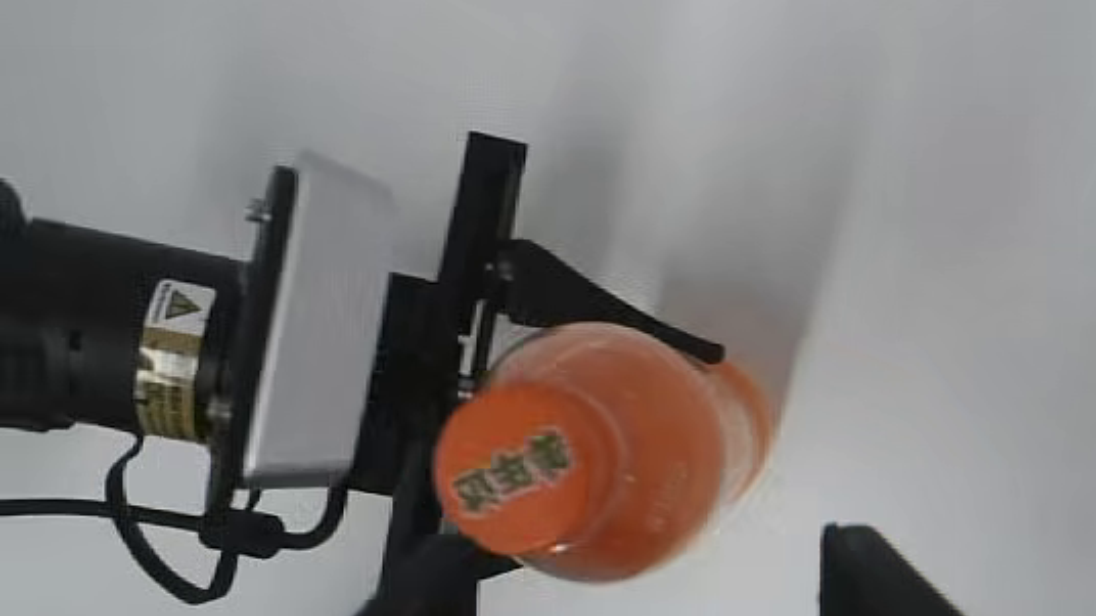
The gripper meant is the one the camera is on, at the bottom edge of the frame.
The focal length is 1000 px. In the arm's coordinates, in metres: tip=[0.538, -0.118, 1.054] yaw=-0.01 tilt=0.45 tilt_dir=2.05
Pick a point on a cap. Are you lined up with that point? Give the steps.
Cap: pixel (528, 473)
Spot straight below the gripper: (793, 440)
Offset right in the image ≈ -0.031 m
Offset up in the image ≈ 0.011 m (measured parallel to the ground, though from here the point appears below the landing spot)
Image right, in the arm's axes = (cos(yaw), sin(yaw)) = (cos(-0.01), sin(-0.01)) = (1.000, -0.010)
Image up, in the arm's axes = (-sin(yaw), cos(yaw)) = (0.010, 1.000)
Move = offset right × image right + offset up × image up = -0.031 × (1.000, -0.010) + 0.011 × (0.010, 1.000) = (-0.031, 0.011) m
New position = tip + move = (0.538, -0.118) + (-0.031, 0.011) = (0.507, -0.107) m
Distance to move = √((-0.031)² + 0.011²) = 0.033 m
Lined up (within 0.02 m)? 0.033 ≥ 0.02, so no
